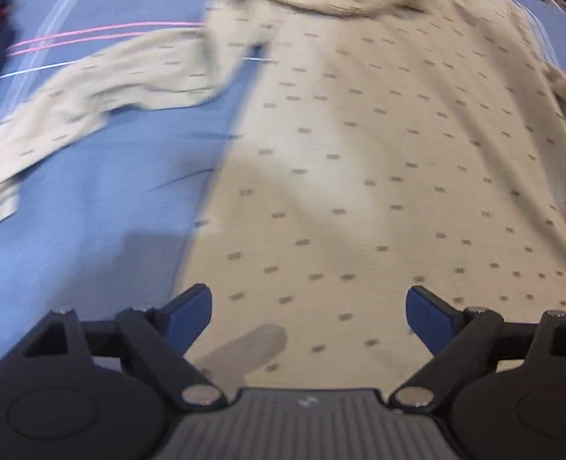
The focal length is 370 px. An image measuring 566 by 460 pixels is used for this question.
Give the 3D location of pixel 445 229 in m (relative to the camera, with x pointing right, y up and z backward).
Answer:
(0.120, -0.001, -0.253)

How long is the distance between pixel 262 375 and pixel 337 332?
0.053 m

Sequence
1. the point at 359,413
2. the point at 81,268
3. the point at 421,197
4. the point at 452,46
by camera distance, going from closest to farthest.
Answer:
1. the point at 359,413
2. the point at 81,268
3. the point at 421,197
4. the point at 452,46

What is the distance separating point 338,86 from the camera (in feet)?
0.950

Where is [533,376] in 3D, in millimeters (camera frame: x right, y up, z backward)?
(51, -31, -58)

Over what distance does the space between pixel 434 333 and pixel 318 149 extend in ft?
0.595

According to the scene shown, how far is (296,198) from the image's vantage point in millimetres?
250

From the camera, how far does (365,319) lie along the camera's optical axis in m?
0.222

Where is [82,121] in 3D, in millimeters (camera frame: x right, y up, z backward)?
(-156, 80, -242)

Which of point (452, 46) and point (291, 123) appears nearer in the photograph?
point (291, 123)

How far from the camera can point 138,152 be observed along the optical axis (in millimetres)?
247

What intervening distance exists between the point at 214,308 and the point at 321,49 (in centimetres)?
24.0

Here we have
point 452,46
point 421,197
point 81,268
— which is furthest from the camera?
point 452,46

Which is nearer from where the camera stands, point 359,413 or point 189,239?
point 359,413

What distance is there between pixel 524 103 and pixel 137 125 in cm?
35.8

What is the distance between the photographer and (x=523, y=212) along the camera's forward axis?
10.26 inches

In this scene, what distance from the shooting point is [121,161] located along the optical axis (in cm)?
24.2

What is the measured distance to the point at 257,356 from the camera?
8.28 inches

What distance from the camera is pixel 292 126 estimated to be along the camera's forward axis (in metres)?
0.270

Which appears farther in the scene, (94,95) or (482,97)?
(482,97)

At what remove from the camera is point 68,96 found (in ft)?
0.783

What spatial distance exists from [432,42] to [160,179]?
30.3 centimetres

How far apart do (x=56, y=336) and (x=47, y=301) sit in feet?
0.500
